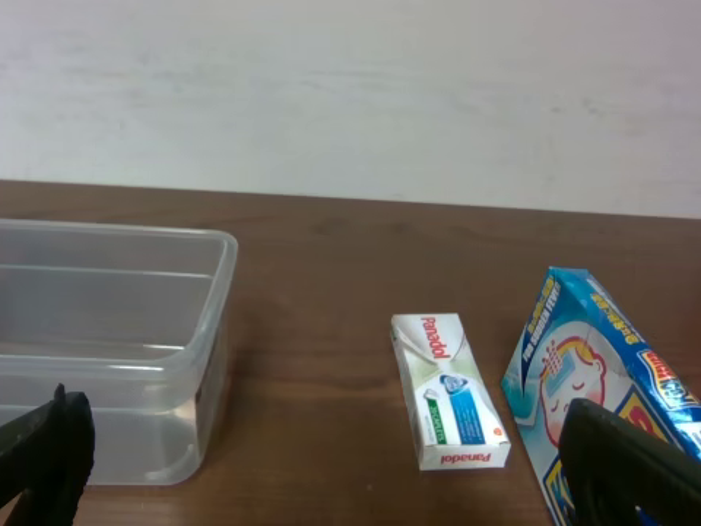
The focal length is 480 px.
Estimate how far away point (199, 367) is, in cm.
21.9
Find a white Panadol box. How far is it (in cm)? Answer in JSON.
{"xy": [462, 439], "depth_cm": 27.1}
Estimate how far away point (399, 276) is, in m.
0.46
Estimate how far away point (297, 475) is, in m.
0.27
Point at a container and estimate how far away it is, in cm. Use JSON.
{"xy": [88, 301], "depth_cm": 33.7}
